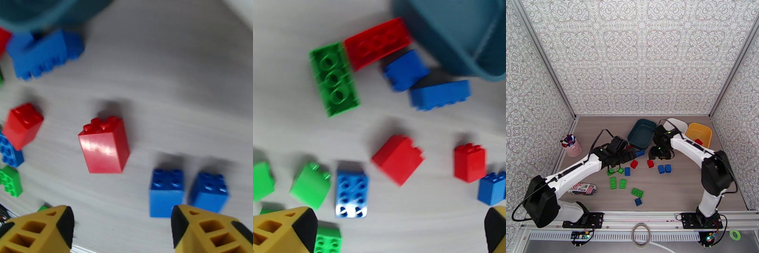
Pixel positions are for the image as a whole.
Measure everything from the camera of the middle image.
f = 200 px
Q1. Before grasping the blue brick at pixel 351,194, should you move the gripper right? Answer yes or no.
A1. no

Q2. Check whether the end effector's approach axis comes within 0.66 inches of the red brick at pixel 398,159. Answer yes or no.
A2. no

Q3. Looking down the gripper's axis, how far ahead of the tips is the red brick at pixel 398,159, in inches? No need to be exact.
A3. 4 inches

